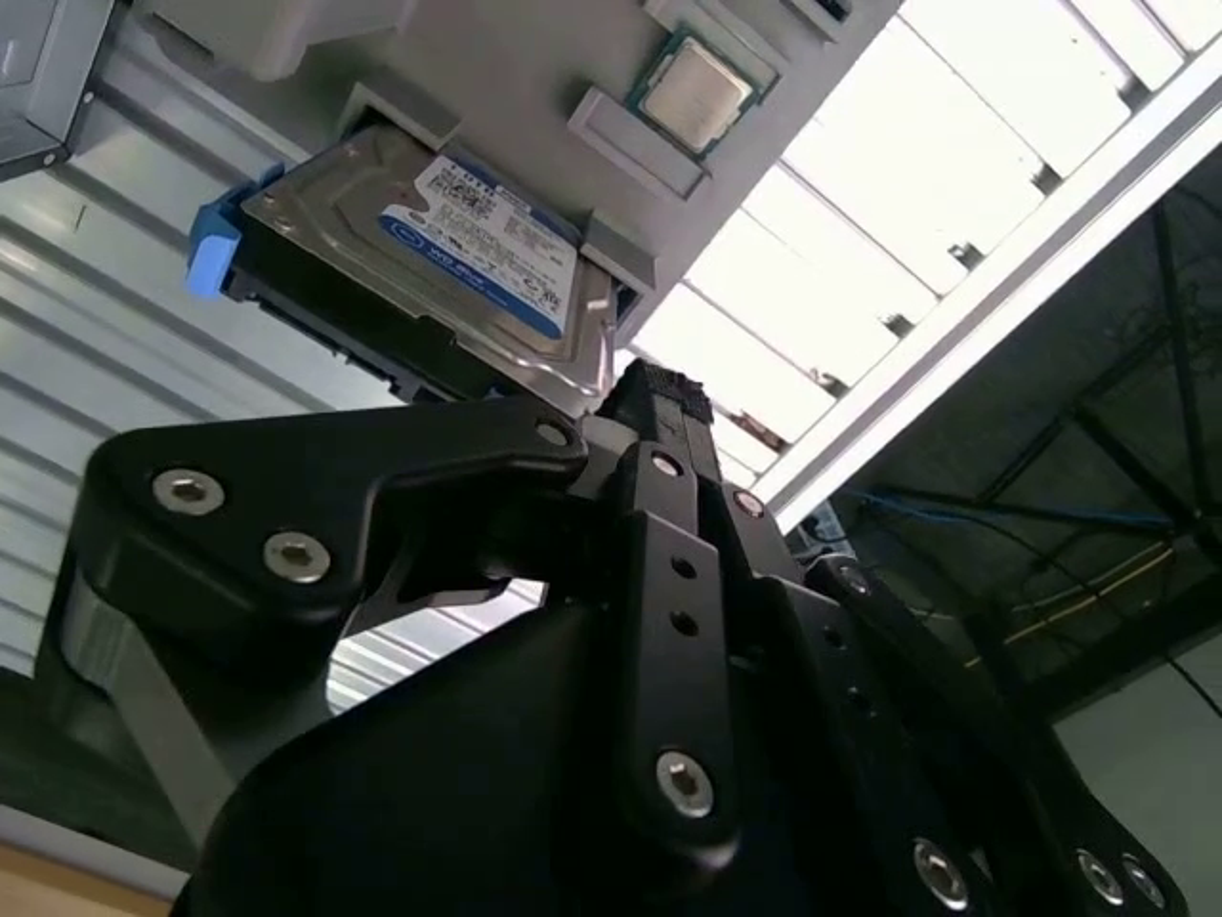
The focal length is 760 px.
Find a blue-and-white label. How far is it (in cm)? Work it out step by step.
Pixel: (478, 230)
Edge pixels: (418, 192), (569, 293)
Span in the image = sqrt((569 - 418)^2 + (293 - 192)^2) = 182 px
Physical span ≈ 5.6 cm
Distance = focal length * physical span / span in the image = 760 * 5.6 / 182 = 23.4 cm
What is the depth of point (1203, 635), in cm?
143.2
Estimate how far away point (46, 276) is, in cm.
33.9
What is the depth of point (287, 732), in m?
0.068
